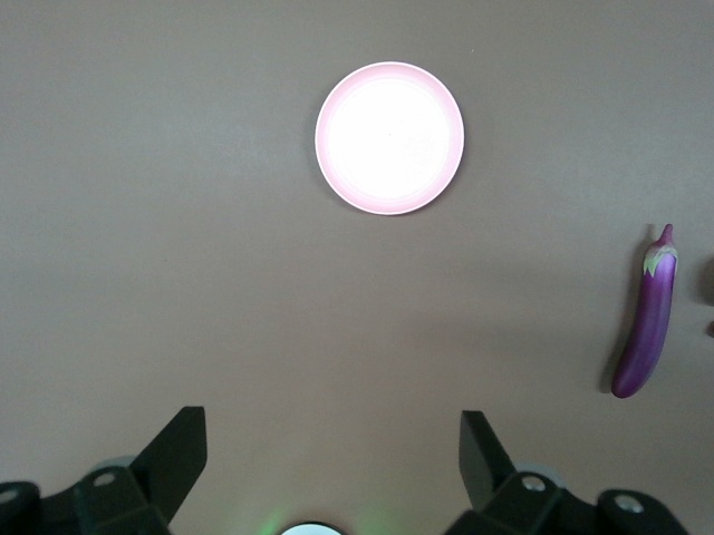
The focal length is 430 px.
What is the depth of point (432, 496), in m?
0.692
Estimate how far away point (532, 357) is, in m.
0.641
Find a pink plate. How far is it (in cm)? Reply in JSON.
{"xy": [388, 137], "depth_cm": 59.0}
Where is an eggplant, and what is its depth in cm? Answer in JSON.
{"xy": [646, 319], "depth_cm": 59.0}
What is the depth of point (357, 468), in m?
0.691
